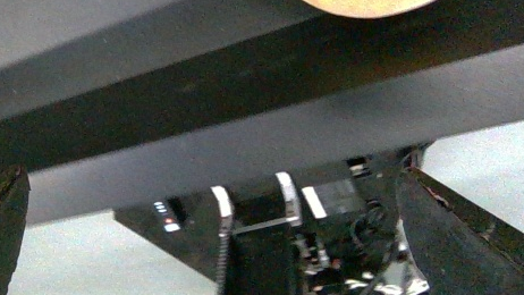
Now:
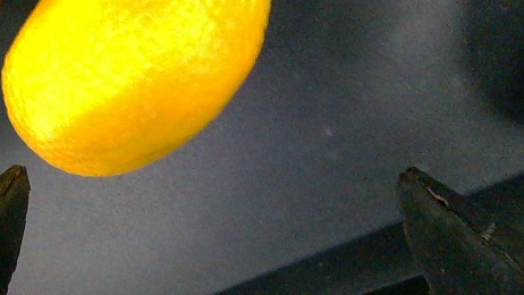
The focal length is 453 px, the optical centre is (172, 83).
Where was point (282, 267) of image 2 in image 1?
[88, 35]
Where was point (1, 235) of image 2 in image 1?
on the gripper
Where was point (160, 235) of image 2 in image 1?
out of view
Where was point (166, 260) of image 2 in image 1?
[4, 16]
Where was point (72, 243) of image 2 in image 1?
out of view
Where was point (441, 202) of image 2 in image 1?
on the gripper
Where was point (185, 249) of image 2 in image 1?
[20, 8]
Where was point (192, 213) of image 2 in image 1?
out of view
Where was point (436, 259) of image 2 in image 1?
on the gripper
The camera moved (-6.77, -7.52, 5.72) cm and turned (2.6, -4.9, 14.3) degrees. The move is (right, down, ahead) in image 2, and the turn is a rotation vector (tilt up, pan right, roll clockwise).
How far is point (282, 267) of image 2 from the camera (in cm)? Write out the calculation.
Same point in image 1: (88, 35)
Lens distortion: small
Without the rotation = (88, 35) rotated by (-2.6, 4.9, -14.3) degrees = (121, 73)
Parallax in y = 73 − 267 = -194 px
Pixels from centre = 73 − 83 = -10 px
Depth = (focal length × move down − pixels from centre × move ahead) / parallax = (453 × (-7.52) − (-10) × 5.72) / (-194) = (-3406.56 − (-57.2)) / (-194) = -3349.36 / (-194) = 17.3 cm
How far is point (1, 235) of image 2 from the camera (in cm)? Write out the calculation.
Same point in image 1: it moves with the camera, so can't triangulate
Depth ≈ 8.6 cm
